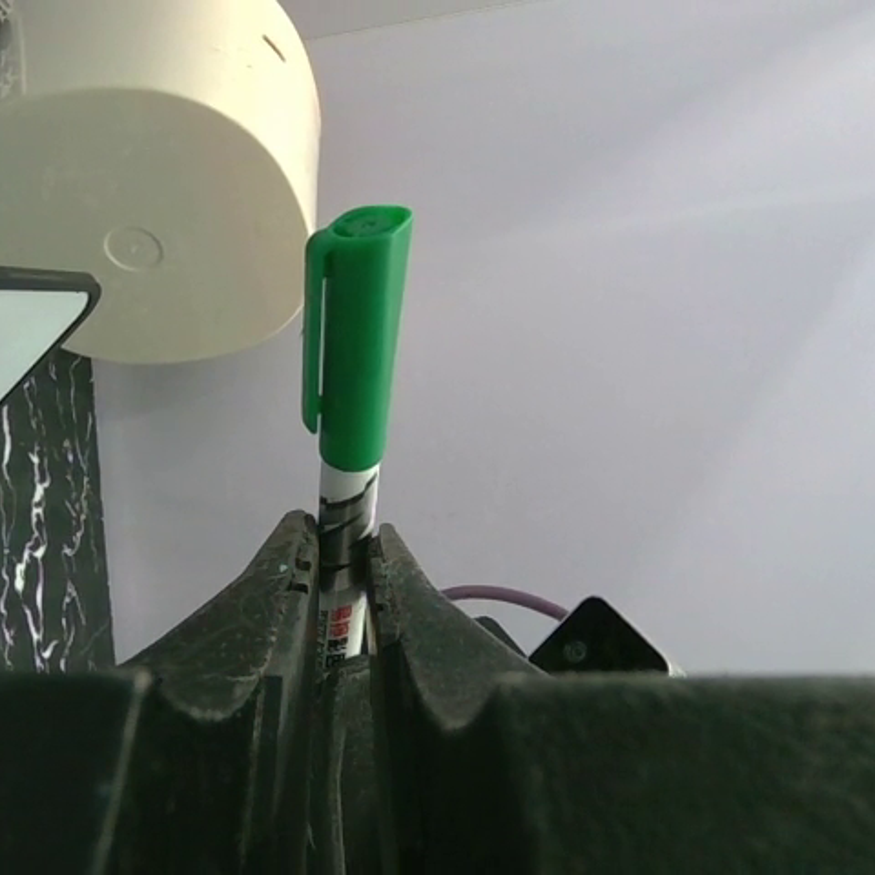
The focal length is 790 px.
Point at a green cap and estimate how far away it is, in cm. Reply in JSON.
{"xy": [354, 254], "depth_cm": 11.0}
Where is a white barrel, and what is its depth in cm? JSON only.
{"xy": [128, 163], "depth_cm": 46.2}
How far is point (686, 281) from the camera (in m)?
0.693
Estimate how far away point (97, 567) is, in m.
0.683
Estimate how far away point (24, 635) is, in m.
0.559
